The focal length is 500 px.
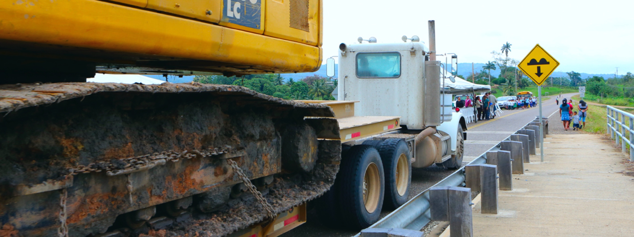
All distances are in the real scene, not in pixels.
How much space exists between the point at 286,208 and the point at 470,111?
91.6 feet

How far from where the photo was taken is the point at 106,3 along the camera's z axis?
262 centimetres

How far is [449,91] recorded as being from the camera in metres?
10.3

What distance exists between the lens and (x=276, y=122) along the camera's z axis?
4.39 metres

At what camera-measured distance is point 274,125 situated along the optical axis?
4.23 m

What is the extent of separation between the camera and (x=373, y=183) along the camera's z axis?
595cm

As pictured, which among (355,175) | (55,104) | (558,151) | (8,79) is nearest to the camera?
(55,104)

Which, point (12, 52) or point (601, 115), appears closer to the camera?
point (12, 52)

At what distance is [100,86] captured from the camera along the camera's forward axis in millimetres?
2318

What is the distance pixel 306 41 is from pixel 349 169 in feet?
5.46

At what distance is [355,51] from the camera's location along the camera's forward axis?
9.07m

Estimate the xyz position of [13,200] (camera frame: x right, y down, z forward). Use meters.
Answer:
(-1.35, 0.36, 2.21)

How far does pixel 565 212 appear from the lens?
6.07 m

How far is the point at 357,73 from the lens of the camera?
9117mm

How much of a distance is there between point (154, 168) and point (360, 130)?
2.94m

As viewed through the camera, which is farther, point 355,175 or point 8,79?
point 355,175

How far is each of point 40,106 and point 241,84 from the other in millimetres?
2805

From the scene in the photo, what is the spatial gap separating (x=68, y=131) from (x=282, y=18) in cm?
196

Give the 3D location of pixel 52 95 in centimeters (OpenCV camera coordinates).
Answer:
(-114, -10, 213)

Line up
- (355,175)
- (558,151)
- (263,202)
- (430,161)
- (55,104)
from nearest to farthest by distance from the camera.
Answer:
(55,104)
(263,202)
(355,175)
(430,161)
(558,151)

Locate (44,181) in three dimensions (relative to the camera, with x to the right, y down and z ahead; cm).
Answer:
(-126, 29, 229)

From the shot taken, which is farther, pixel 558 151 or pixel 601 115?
pixel 601 115

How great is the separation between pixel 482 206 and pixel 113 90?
4787 millimetres
